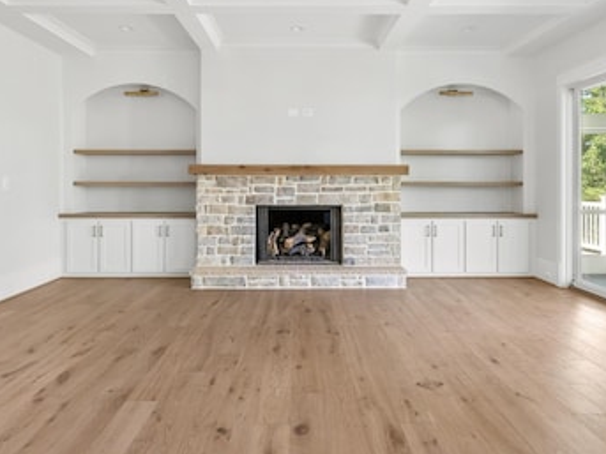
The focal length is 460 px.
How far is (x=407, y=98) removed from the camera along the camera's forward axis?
5.82 m

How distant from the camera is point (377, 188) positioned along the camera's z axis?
5575 millimetres

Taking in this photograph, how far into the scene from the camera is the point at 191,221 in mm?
5739

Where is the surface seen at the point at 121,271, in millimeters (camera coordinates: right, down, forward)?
(-2254, 517, 5793)

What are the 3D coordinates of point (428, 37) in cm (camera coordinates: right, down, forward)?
(146, -221, 519)

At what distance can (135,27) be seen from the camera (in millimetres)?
4829

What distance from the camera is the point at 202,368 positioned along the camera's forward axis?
119 inches

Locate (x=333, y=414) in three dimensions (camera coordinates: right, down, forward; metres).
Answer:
(0.15, 0.93, 2.44)

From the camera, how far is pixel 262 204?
5551mm

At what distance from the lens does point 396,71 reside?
18.4 feet

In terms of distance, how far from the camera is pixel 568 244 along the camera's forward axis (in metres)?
5.31

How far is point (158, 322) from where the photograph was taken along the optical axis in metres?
4.00

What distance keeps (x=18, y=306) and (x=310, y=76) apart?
393 cm

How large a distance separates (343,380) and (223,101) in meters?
3.79

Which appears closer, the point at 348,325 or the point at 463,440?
the point at 463,440

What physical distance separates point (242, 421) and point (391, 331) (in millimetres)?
1763

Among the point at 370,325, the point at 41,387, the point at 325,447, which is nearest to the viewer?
the point at 325,447

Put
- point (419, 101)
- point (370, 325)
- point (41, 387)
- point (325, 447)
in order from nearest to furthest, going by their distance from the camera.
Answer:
1. point (325, 447)
2. point (41, 387)
3. point (370, 325)
4. point (419, 101)

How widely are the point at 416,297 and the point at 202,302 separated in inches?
86.0

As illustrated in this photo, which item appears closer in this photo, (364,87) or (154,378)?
(154,378)

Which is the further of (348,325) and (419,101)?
(419,101)

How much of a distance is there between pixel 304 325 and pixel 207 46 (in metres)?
3.29

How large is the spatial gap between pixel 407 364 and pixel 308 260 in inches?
107
